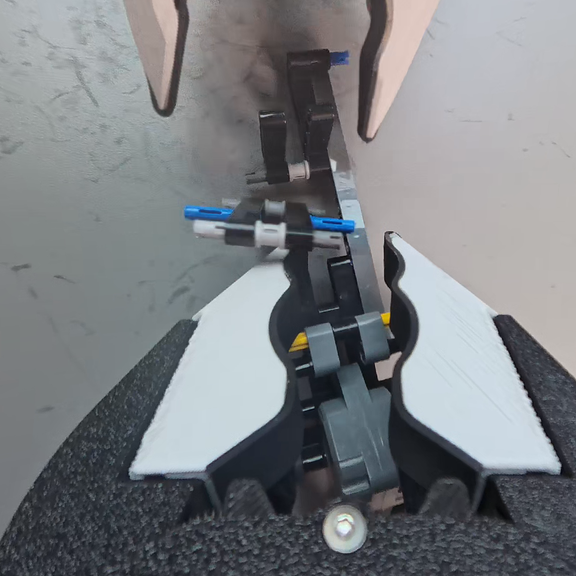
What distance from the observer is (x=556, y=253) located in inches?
6.51

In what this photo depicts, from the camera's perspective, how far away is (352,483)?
0.11 metres

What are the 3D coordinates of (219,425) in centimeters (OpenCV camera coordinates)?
(-1.1, 2.4, 7.3)

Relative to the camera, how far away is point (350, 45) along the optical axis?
162mm

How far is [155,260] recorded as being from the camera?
15.8 centimetres

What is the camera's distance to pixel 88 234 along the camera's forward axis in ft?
0.52

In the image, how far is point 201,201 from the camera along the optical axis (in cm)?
15.9

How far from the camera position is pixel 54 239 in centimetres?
15.7

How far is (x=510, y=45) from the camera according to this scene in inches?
6.51

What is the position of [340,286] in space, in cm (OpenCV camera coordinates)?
(2.0, -0.1, 14.1)

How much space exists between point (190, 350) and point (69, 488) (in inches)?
1.22

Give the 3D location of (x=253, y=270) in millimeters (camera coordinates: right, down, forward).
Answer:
(-9, -5, 115)

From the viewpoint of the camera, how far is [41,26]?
157 millimetres
